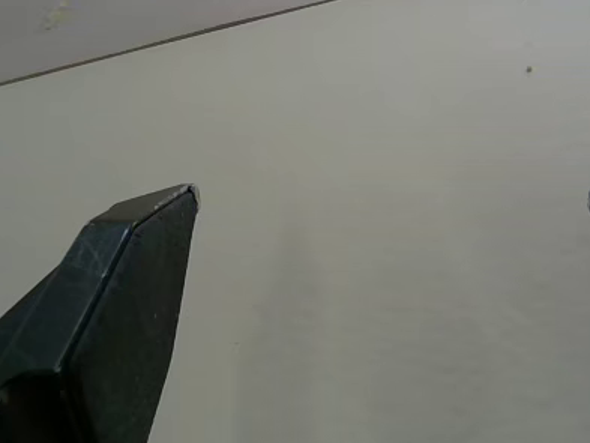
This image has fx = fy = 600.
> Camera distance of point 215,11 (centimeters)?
Estimated at 22.3 centimeters.
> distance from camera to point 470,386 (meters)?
Looks like 0.120 meters.
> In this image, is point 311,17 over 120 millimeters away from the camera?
Yep.
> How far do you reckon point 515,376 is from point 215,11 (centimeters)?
They're about 17.0 centimeters apart.
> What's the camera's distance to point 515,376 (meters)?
It's roughly 0.117 meters from the lens.
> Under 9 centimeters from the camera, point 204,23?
Nope.
